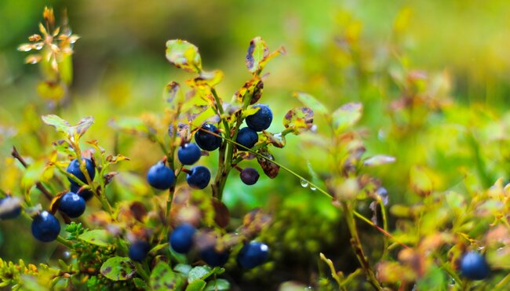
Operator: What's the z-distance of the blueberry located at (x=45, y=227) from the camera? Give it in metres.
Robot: 0.20
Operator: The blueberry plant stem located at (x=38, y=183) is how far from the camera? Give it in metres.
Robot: 0.21
